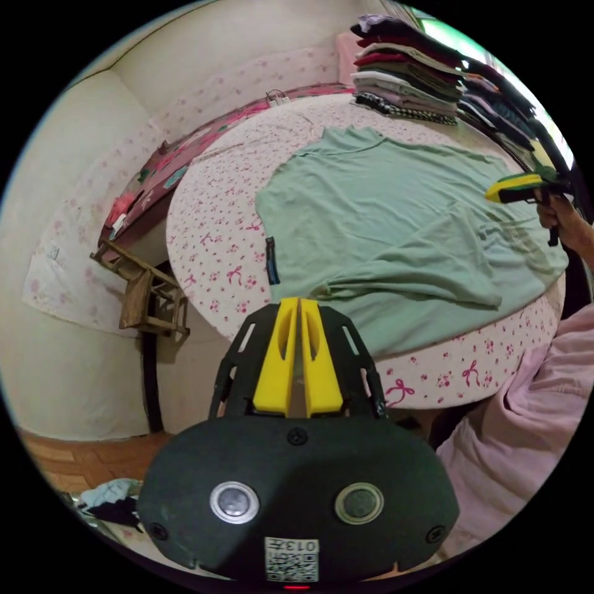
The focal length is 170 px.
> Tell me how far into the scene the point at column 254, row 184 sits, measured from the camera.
About 25.1 cm
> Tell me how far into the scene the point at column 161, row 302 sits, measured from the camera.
About 112.7 cm
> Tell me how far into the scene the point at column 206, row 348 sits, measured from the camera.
About 93.6 cm
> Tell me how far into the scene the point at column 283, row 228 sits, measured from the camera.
About 19.8 cm
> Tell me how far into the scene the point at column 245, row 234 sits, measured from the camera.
About 21.4 cm
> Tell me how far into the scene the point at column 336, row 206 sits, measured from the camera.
About 19.0 cm
